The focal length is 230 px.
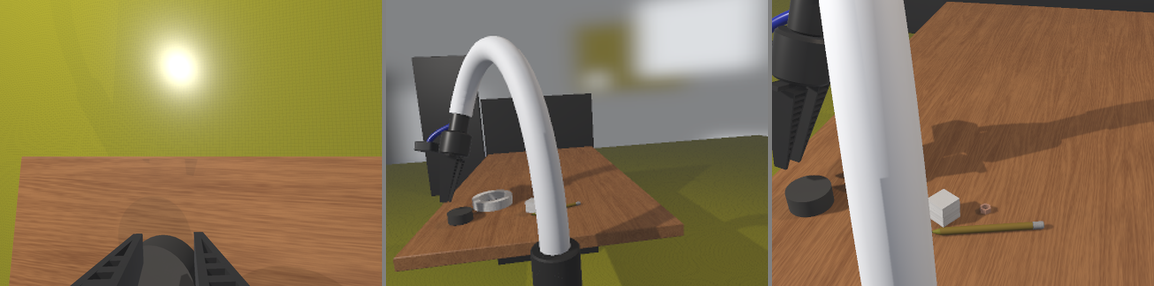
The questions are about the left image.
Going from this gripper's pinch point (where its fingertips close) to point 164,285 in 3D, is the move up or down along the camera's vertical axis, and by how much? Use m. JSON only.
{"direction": "down", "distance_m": 0.032}

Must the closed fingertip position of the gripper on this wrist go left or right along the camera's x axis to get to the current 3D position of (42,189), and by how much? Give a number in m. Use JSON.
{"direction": "left", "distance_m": 0.121}

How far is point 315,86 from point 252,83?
0.21 m

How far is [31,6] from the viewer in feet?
3.86

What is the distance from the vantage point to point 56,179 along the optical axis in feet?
0.66

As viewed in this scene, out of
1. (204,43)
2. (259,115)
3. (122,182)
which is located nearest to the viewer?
(122,182)

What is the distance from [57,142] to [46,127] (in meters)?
0.10

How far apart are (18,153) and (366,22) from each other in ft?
4.98

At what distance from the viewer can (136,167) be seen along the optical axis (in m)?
0.18

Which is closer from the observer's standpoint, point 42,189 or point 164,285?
point 164,285

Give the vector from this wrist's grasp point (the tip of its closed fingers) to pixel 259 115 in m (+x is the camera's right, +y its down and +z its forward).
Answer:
(0.259, -0.154, 0.696)

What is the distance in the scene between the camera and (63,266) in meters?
0.19

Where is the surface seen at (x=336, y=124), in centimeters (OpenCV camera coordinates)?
(48.1, -6.2, 75.1)

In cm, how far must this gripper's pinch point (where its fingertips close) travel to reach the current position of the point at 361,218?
11.8

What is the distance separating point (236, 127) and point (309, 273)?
2.333 ft

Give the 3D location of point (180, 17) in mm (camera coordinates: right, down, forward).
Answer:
(-43, -524, 946)

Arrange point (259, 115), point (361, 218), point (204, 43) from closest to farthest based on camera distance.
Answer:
point (361, 218) < point (259, 115) < point (204, 43)

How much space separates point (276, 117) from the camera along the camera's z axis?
2.634 feet

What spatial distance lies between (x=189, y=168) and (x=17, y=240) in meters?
0.17

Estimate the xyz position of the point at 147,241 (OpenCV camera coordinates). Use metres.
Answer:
(-0.030, 0.068, 0.156)

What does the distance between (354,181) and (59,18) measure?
1.38 meters

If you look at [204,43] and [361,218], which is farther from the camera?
[204,43]

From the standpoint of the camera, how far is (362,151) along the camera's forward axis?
0.72 m

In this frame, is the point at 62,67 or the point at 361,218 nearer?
the point at 361,218

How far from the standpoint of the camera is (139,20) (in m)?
1.00

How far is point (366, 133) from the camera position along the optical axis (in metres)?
0.73

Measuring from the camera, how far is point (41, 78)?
1105 millimetres
